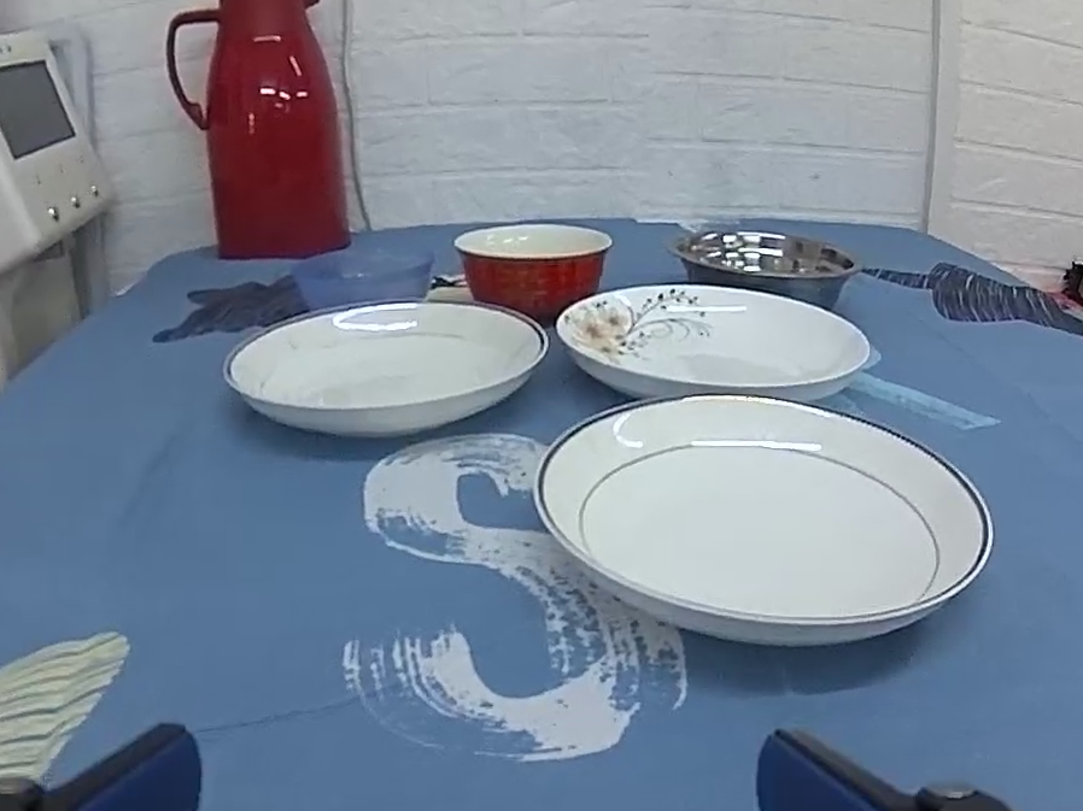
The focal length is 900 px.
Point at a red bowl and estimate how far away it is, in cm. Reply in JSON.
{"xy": [534, 269], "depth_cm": 57.2}
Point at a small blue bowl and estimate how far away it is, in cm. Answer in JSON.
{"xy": [346, 284], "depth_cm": 60.1}
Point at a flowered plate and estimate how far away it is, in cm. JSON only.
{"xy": [682, 339], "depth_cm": 55.7}
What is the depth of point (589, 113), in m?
0.909
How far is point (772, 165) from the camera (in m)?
0.942
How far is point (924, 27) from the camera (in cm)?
85.8
